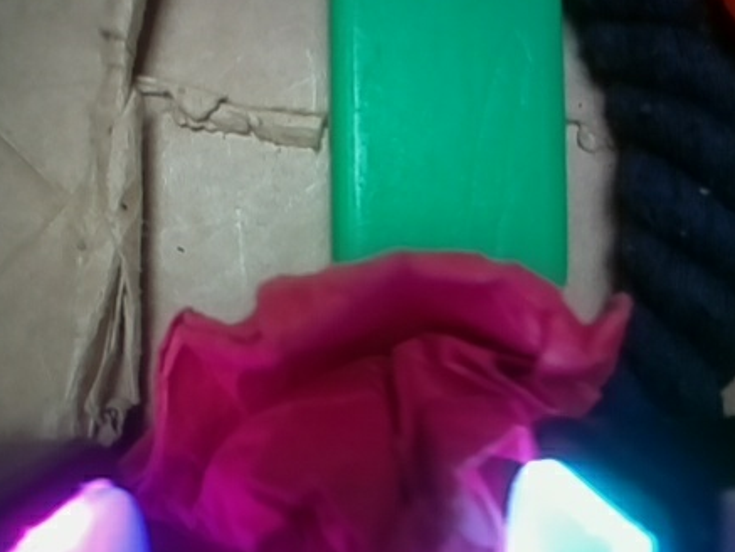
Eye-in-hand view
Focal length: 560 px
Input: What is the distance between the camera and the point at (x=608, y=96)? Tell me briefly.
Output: The point at (x=608, y=96) sits about 8.4 cm away.
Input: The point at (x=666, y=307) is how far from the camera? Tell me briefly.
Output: Somewhere near 7.4 cm.
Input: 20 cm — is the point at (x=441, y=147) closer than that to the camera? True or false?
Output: true
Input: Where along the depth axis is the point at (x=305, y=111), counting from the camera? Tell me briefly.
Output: Maybe 8.1 cm.
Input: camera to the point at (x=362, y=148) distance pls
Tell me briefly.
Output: Looks like 7.1 cm.
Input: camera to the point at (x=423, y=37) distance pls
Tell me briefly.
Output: I'd estimate 7.1 cm.
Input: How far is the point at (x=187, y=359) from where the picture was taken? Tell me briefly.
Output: Close to 7.1 cm.
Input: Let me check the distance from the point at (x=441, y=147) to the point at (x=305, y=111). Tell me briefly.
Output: About 2.2 cm.
